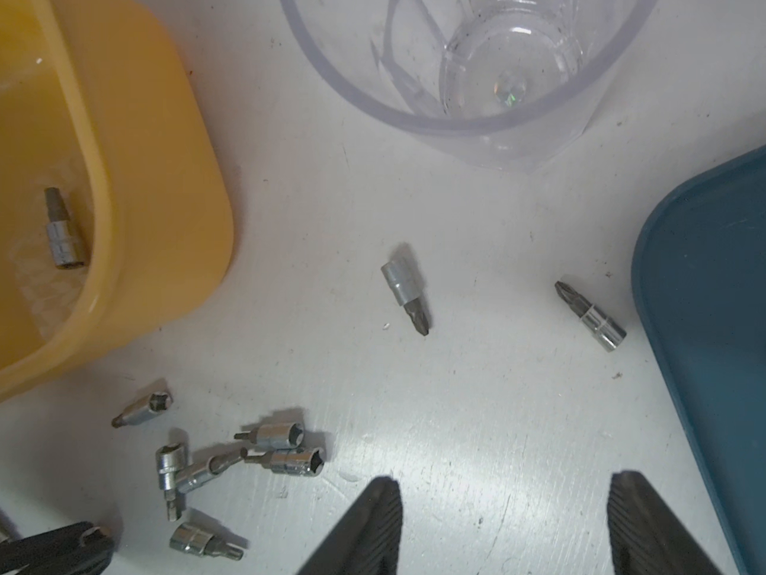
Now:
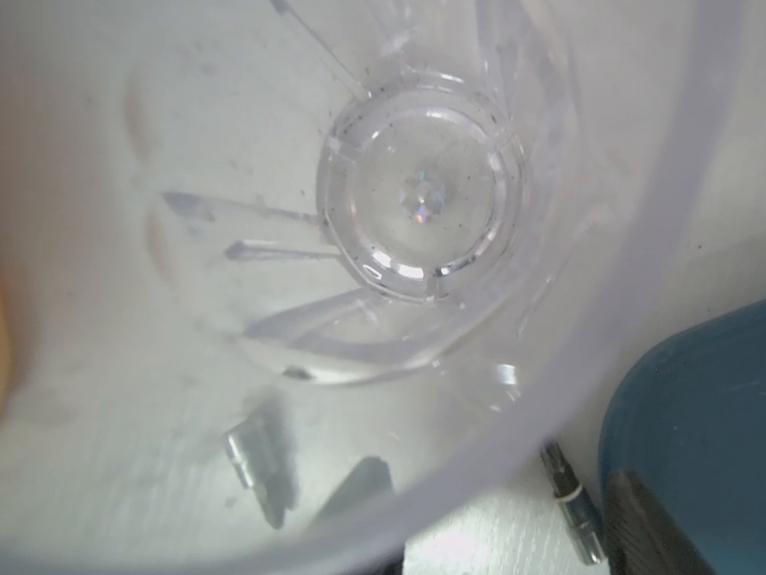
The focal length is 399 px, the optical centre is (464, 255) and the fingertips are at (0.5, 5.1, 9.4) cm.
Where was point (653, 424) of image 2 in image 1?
[659, 252]
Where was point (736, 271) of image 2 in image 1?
[733, 134]
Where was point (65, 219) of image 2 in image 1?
[261, 127]
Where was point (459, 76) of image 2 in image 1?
[535, 0]
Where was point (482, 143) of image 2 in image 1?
[551, 48]
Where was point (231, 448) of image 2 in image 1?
[388, 273]
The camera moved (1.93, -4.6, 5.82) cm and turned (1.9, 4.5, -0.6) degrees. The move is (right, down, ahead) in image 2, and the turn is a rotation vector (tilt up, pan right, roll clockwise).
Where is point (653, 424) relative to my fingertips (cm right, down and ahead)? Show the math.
Same point in image 1: (659, 252)
Lens distortion: small
With the camera's turn undone = (659, 252) rotated by (-1.9, -4.5, 0.6) degrees = (622, 267)
Disparity in y = 267 - 424 = -157 px
Pixels from centre = 267 - 255 = 12 px
Depth = (focal length · move down - pixels from centre · move ahead) / disparity = (399 · (-4.6) - 12 · 5.82) / (-157) = (-1835.4 - 69.84) / (-157) = -1905.24 / (-157) = 12.1 cm
Right of the camera ≈ 5.8 cm
Down from the camera ≈ 4.8 cm
Offset = (right, down, depth) - fingertips = (5.8, 4.8, 12.1) - (0.5, 5.1, 9.4) = (5.3, -0.3, 2.7) cm
If I closed now, would that point be between the fingertips? no
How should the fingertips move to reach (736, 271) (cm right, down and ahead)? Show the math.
Same point in image 1: (733, 134)
Lens distortion: small, but non-square pixels can throw off triangulation
Estimated depth ≈ 11.4 cm
Right of the camera = (x - centre x) · depth / focal length = (736 - 464) · 11.4 / 399 = 7.8 cm
Down from the camera = (y - centre y) · depth / focal length = (271 - 255) · 11.4 / 399 = 0.5 cm
Offset = (right, down, depth) - fingertips = (7.8, 0.5, 11.4) - (0.5, 5.1, 9.4) = (7.3, -4.6, 2.0) cm
If I closed now, would that point be between the fingertips? no
